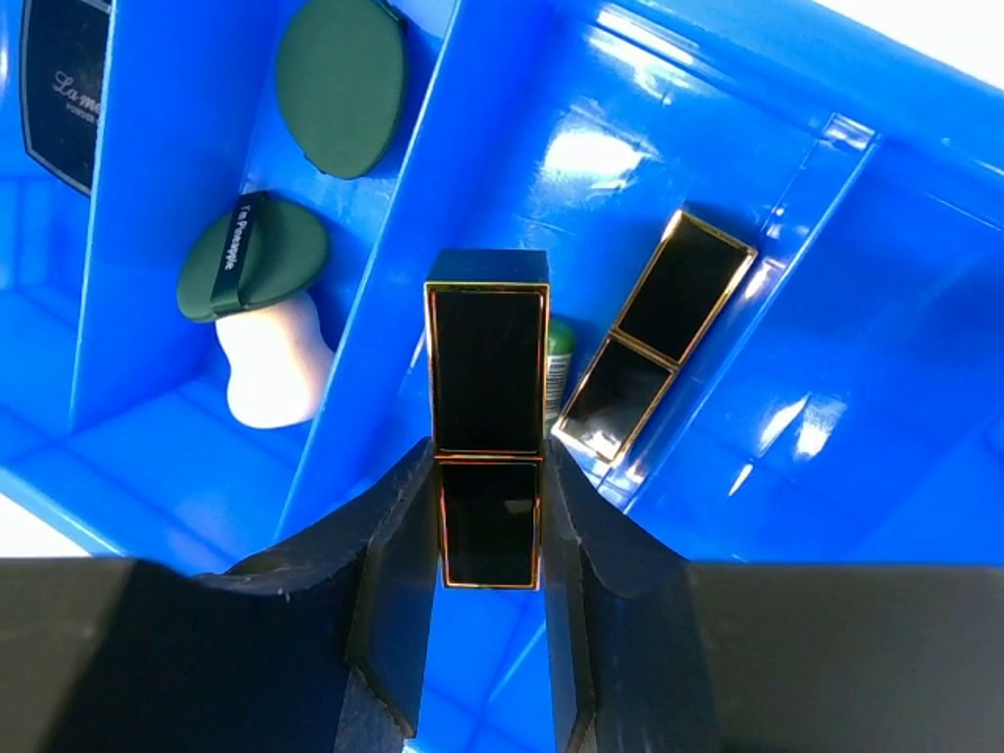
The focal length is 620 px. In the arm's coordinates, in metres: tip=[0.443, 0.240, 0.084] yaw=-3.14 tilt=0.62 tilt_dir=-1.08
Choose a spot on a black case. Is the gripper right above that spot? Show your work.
Black case: pixel (488, 369)
Going straight down, the gripper lands at: (491, 450)
Offset right in the picture ≈ 0.009 m
Offset up in the picture ≈ 0.029 m
Picture right, in the arm's axes = (cos(yaw), sin(yaw)) = (cos(-3.14), sin(-3.14)) = (-1.000, -0.002)
Picture up, in the arm's axes = (-sin(yaw), cos(yaw)) = (0.002, -1.000)
Move = offset right × picture right + offset up × picture up = 0.009 × (-1.000, -0.002) + 0.029 × (0.002, -1.000) = (-0.009, -0.029) m
Goal = tip + move = (0.443, 0.240) + (-0.009, -0.029) = (0.434, 0.211) m
Distance to move = √((-0.009)² + (-0.029)²) = 0.030 m
Lined up (within 0.02 m)? 0.030 ≥ 0.02, so no
